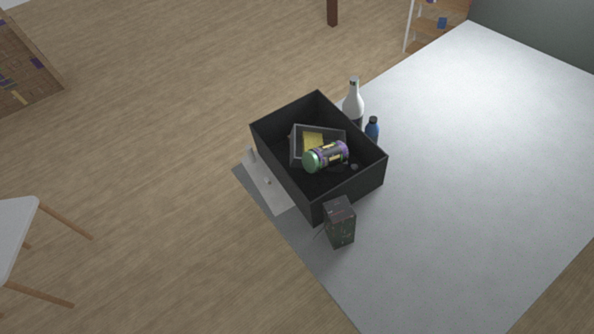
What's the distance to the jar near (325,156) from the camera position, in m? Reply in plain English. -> Close to 0.99 meters.
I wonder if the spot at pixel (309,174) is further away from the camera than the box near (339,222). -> Yep.
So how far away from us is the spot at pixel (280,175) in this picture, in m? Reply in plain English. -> Close to 1.13 meters.
